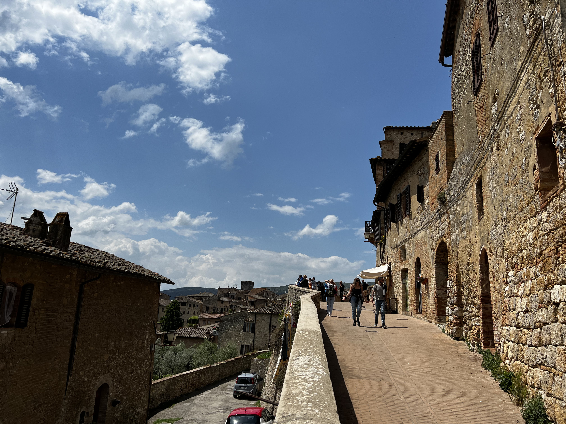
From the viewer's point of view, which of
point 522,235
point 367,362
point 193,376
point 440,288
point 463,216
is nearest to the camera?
point 522,235

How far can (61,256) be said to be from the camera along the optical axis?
36.0 feet

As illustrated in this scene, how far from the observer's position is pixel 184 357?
109ft

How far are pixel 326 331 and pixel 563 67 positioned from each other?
8770 millimetres

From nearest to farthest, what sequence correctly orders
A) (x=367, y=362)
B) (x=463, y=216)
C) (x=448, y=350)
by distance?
(x=367, y=362) → (x=448, y=350) → (x=463, y=216)

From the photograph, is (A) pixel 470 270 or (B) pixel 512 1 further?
(A) pixel 470 270

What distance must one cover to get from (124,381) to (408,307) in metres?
12.8

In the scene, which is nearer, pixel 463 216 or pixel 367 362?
pixel 367 362

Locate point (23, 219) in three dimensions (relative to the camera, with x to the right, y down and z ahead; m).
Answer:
(-8.68, 0.24, 12.70)

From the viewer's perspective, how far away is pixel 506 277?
23.6 feet

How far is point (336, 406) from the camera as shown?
3615 millimetres

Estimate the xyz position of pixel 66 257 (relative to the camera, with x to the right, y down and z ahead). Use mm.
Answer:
(-6360, 1345, 11156)

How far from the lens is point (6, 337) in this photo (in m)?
9.62

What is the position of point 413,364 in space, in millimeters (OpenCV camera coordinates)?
(2679, 3148, 7816)

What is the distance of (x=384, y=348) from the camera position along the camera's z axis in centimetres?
941

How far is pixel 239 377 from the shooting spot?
25203 mm

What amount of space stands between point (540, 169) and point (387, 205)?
19.4m

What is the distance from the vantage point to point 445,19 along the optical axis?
13.0 m

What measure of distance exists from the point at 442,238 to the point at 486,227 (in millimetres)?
4738

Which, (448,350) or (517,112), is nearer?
(517,112)

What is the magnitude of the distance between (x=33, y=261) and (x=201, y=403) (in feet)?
54.0

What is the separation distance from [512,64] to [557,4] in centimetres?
222

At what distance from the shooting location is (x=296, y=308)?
15305mm
